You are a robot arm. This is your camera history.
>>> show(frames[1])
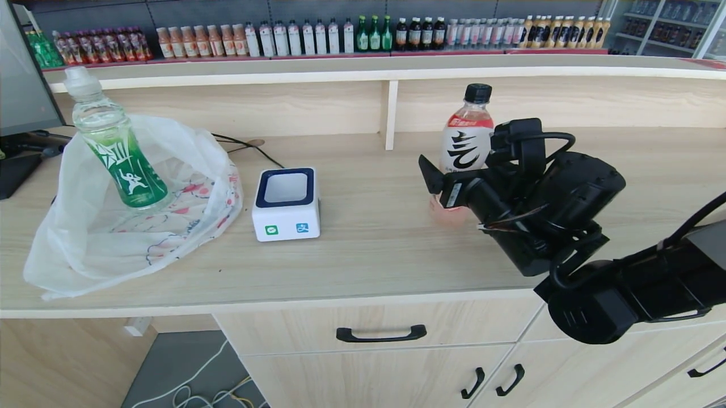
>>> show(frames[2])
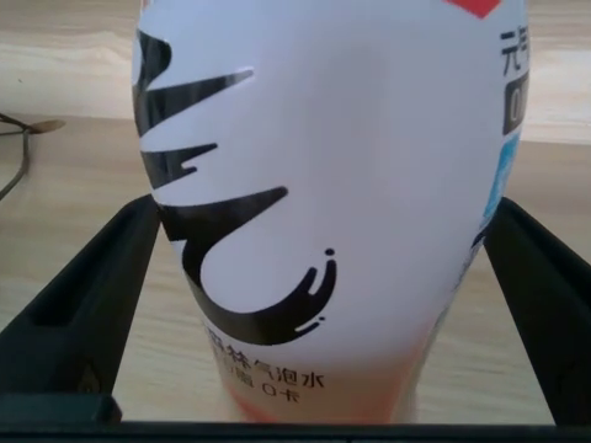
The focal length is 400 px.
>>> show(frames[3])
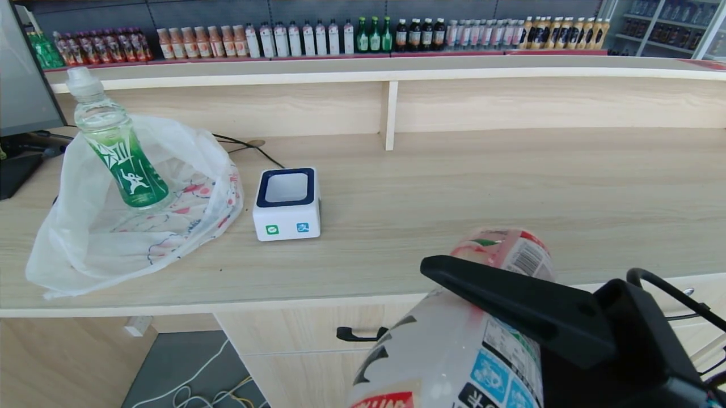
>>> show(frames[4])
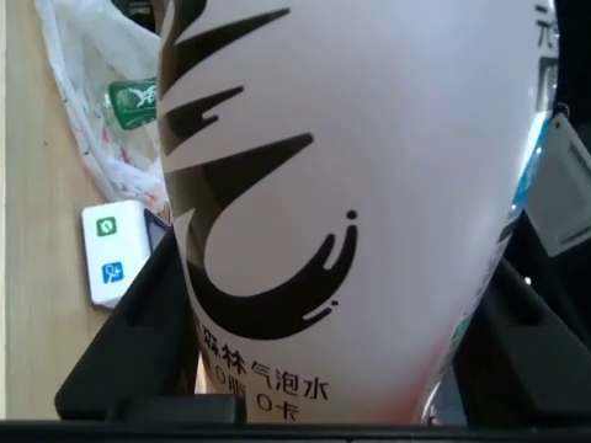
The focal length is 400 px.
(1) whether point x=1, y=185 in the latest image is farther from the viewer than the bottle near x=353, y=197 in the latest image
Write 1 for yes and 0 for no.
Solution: 1
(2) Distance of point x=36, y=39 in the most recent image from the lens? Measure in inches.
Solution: 15.1 inches
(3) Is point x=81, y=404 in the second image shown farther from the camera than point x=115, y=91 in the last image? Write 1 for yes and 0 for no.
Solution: 0
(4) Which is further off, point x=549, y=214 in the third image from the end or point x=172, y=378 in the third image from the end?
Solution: Point x=549, y=214 in the third image from the end
